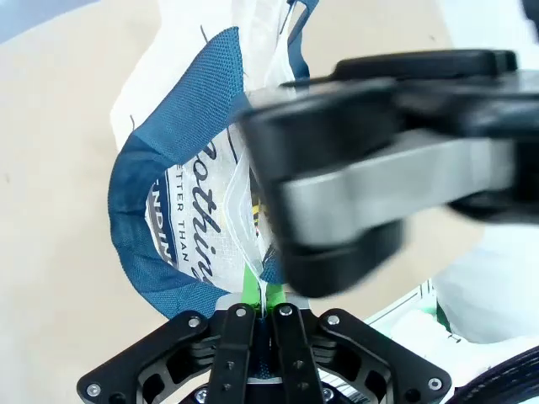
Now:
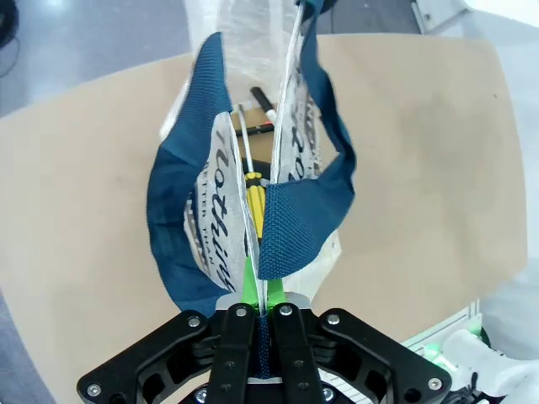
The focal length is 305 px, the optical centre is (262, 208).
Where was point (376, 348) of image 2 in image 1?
on the gripper
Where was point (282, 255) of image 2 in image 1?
moved
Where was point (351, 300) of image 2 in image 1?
hidden
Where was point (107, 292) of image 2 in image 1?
out of view
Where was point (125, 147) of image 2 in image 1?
out of view
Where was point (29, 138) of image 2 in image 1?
out of view
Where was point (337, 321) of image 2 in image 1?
on the gripper
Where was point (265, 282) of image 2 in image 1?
moved
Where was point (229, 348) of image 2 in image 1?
on the gripper
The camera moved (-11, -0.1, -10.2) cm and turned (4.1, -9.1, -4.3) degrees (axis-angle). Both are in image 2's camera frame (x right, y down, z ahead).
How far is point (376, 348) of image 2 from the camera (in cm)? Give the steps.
Same point in image 1: it moves with the camera, so can't triangulate
Estimated depth ≈ 8.8 cm
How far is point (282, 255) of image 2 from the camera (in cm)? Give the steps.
Same point in image 1: it moved, so can't triangulate
Estimated depth ≈ 13.2 cm
